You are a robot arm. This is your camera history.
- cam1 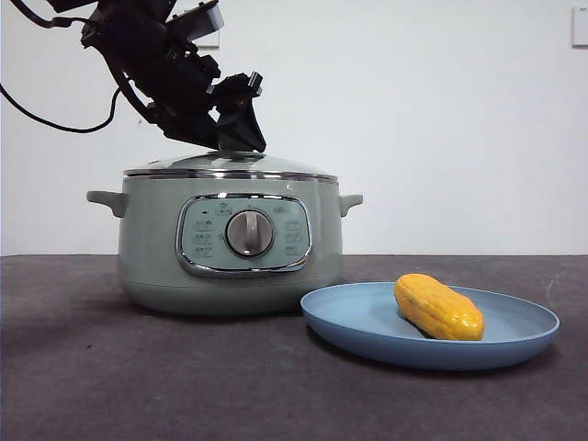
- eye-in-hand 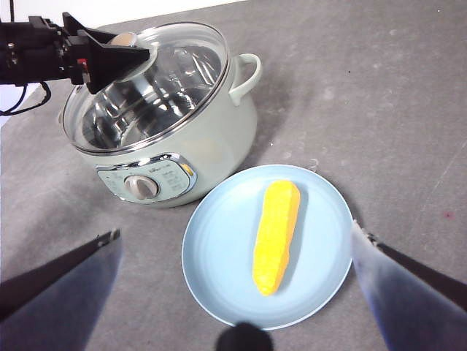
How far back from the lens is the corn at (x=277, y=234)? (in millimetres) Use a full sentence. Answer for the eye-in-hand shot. The image puts the corn at (x=277, y=234) at a depth of 354 mm.
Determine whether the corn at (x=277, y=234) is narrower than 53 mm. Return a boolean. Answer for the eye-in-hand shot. True
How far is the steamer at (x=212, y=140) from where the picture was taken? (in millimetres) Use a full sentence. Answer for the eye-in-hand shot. Relative to the camera, the steamer at (x=212, y=140) sits at a depth of 396 mm.
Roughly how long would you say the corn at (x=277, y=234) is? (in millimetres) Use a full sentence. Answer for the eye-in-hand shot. Based on the photo, the length of the corn at (x=277, y=234) is estimated at 131 mm.
